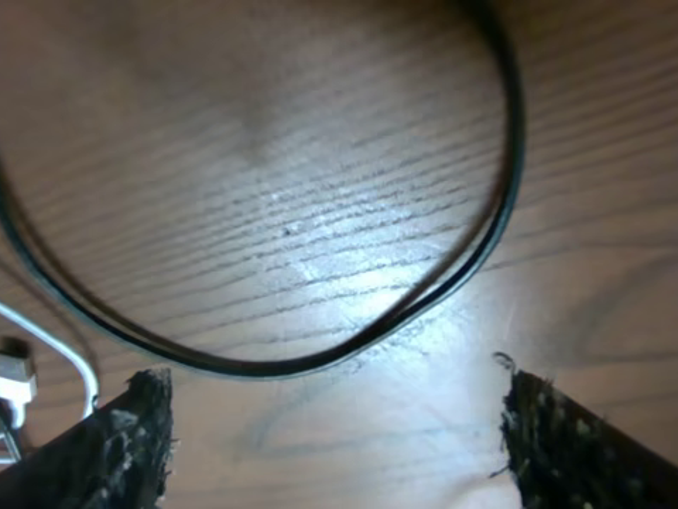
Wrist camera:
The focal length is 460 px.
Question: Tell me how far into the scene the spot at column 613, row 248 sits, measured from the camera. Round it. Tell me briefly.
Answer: 15 centimetres, roughly.

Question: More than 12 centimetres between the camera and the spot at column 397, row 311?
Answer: Yep.

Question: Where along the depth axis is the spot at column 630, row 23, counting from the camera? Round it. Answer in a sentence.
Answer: Its depth is about 12 centimetres.

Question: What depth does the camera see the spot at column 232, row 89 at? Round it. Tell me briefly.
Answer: Roughly 13 centimetres from the viewpoint.

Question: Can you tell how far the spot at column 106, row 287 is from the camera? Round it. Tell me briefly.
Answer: Estimated at 16 centimetres.

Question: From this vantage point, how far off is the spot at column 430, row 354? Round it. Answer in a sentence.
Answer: The depth is 18 centimetres.

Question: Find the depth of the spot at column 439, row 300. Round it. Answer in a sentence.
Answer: It's 16 centimetres away.

